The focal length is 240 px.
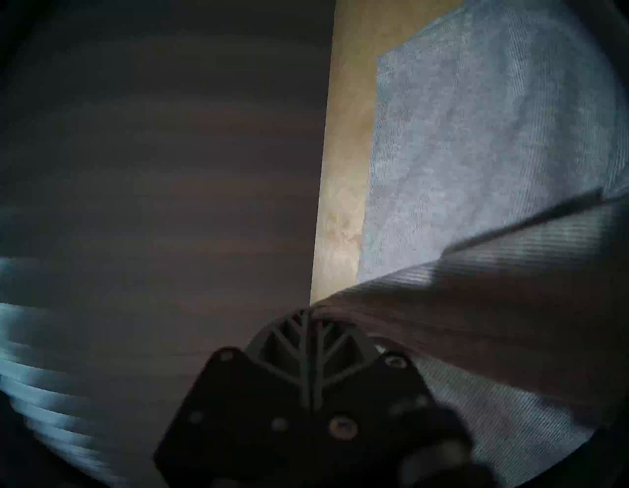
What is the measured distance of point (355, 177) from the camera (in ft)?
0.878

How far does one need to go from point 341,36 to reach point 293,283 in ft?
2.835

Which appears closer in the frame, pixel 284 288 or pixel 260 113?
pixel 260 113

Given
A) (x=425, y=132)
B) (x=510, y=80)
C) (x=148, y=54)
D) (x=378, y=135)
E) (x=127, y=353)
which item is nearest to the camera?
(x=510, y=80)

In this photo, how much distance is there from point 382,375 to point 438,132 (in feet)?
0.488

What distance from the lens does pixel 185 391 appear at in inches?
42.00

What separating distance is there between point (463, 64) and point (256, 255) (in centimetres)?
86.6

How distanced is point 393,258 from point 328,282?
180mm

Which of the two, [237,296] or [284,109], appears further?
[237,296]

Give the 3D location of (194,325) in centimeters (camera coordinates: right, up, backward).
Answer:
(-48.1, -34.7, -95.0)

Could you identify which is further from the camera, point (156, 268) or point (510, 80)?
point (156, 268)

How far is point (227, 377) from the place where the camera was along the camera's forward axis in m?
0.067

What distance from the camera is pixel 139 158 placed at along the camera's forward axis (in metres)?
0.685

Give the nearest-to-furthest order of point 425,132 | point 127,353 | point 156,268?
point 425,132 < point 156,268 < point 127,353

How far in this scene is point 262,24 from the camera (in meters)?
0.639

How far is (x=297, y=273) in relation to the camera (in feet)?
3.276

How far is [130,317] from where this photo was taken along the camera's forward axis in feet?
2.817

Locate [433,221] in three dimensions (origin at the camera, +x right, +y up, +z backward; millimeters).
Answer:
(81, 14, -152)

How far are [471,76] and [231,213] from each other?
0.808 metres

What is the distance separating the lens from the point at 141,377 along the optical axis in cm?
97.1

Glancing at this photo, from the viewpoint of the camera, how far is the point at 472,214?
11.9cm

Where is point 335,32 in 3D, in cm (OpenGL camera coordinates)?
(3.4, 29.0, -29.1)

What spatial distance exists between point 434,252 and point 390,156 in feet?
0.289
